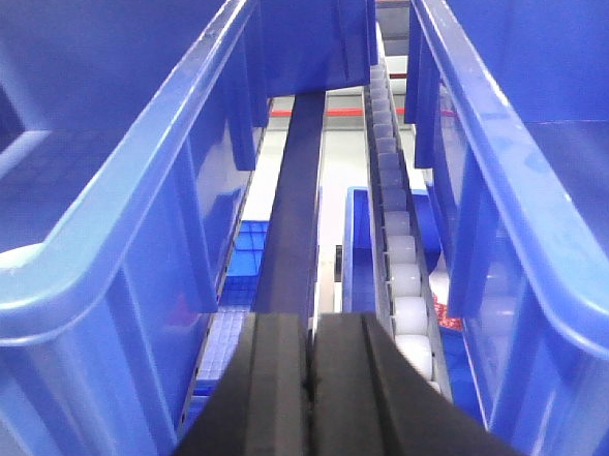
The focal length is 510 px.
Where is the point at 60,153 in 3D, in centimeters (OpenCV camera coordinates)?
(-27.2, -8.4, 57.7)

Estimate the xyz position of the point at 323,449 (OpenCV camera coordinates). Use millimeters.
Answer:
(3, 32, 75)

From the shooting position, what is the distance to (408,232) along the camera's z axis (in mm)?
441

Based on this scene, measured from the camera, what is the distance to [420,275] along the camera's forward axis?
0.40m

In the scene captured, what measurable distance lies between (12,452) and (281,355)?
0.17 metres

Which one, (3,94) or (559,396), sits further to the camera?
(3,94)

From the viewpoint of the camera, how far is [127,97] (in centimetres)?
57.8

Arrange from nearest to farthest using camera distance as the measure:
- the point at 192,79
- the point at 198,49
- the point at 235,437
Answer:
the point at 235,437, the point at 192,79, the point at 198,49

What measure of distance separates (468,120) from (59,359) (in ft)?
0.62

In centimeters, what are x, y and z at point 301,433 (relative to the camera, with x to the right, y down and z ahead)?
(0.0, 3.0, 7.6)

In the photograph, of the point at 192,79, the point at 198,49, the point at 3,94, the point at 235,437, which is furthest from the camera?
the point at 3,94

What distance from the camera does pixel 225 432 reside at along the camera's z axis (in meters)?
0.08

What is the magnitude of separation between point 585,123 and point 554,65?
7.5 cm

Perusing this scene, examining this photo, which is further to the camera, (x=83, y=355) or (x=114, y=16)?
(x=114, y=16)

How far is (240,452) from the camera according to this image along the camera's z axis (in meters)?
0.07

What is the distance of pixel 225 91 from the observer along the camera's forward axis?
394mm

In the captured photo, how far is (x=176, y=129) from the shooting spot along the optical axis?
0.775 ft

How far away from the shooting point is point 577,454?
18.9cm

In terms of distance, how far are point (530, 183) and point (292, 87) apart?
47.9 centimetres

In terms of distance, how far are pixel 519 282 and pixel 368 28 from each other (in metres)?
0.44

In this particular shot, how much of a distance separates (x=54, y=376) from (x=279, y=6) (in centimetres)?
48.0

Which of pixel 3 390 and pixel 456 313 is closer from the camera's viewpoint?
pixel 3 390

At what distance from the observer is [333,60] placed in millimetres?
598
